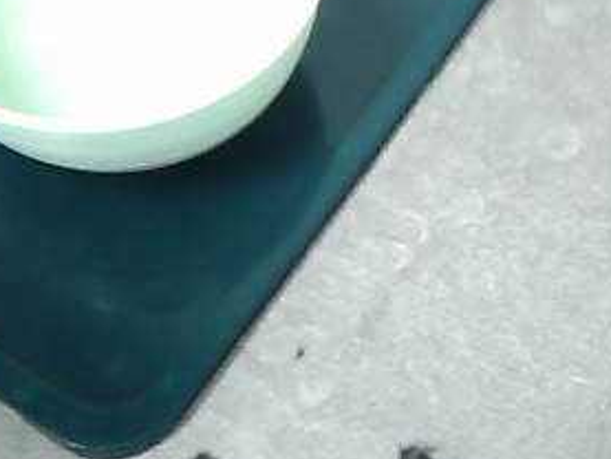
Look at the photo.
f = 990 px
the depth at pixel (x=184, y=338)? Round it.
About 12in
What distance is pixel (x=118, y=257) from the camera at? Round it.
About 13in
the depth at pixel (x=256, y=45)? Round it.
About 13in
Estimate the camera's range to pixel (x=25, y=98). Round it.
About 13in
